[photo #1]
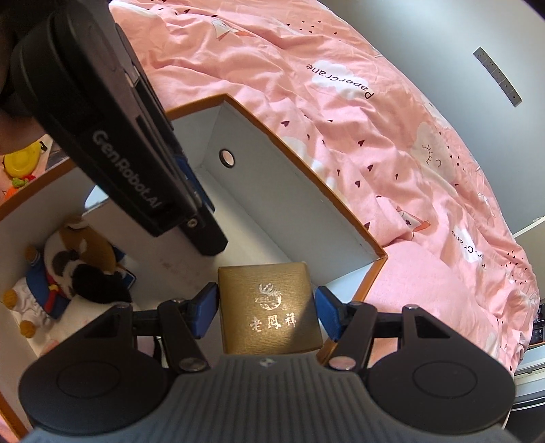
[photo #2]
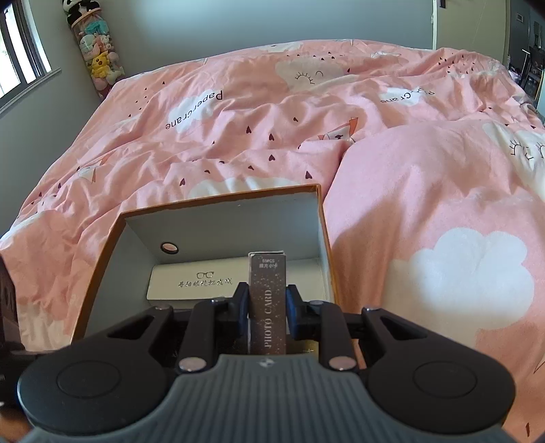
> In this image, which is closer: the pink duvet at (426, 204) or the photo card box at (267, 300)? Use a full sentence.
Looking at the pink duvet at (426, 204) and the photo card box at (267, 300), what sits nearer the lens is the photo card box.
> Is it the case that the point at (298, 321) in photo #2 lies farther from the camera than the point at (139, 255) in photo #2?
no
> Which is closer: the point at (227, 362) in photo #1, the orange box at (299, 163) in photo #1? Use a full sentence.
The point at (227, 362) in photo #1 and the orange box at (299, 163) in photo #1 differ in depth, and the closer of them is the point at (227, 362) in photo #1.
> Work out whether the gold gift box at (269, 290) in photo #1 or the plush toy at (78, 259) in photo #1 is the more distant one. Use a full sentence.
As for the gold gift box at (269, 290) in photo #1 and the plush toy at (78, 259) in photo #1, the farther away is the plush toy.
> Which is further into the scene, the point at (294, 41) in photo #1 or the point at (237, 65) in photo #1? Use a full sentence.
Of the pair the point at (294, 41) in photo #1 and the point at (237, 65) in photo #1, the one farther out is the point at (294, 41) in photo #1.
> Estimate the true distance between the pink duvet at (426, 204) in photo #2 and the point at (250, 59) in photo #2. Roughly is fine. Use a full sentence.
As the crow flies, the pink duvet at (426, 204) in photo #2 to the point at (250, 59) in photo #2 is 61 cm.
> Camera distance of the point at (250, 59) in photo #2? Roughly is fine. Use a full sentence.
The distance between the lens and the point at (250, 59) in photo #2 is 59 cm.
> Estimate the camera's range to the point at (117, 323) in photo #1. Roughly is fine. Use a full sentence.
The camera is separated from the point at (117, 323) in photo #1 by 7 cm.
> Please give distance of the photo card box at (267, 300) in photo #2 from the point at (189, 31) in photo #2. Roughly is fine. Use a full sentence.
The estimated distance from the point at (189, 31) in photo #2 to the photo card box at (267, 300) in photo #2 is 196 cm.
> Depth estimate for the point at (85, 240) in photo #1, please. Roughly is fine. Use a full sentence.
The point at (85, 240) in photo #1 sits 17 cm from the camera.
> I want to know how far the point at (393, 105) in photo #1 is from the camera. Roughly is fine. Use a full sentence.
In camera coordinates, the point at (393, 105) in photo #1 has a depth of 50 cm.
